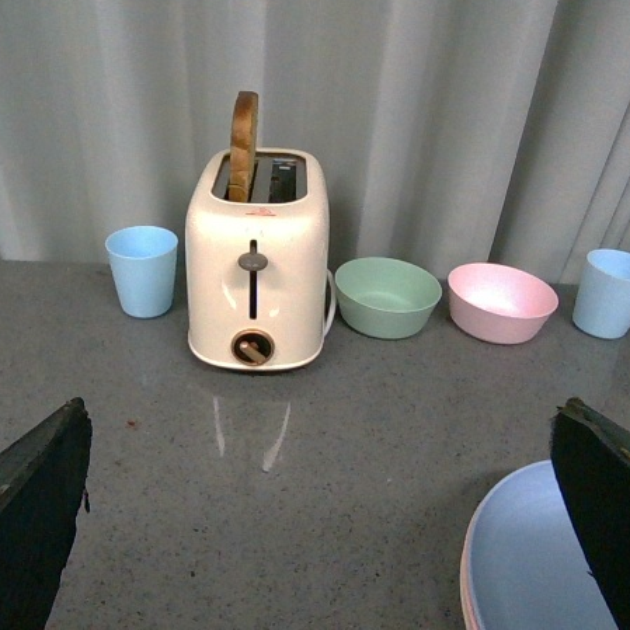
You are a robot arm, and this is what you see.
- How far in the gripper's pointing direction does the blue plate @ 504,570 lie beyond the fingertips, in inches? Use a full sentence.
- The approach depth from the fingertips to the blue plate @ 504,570 is about 5.9 inches.
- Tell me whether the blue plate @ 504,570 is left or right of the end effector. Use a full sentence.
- To reach the blue plate @ 504,570, the hand has to go right.
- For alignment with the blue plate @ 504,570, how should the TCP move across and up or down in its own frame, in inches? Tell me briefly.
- It's 5.7 inches to the right and 10.4 inches down.
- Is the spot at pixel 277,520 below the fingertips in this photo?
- Yes.
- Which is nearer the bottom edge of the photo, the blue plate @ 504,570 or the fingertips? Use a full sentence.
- The blue plate @ 504,570 is nearer the bottom of the photo than the fingertips.
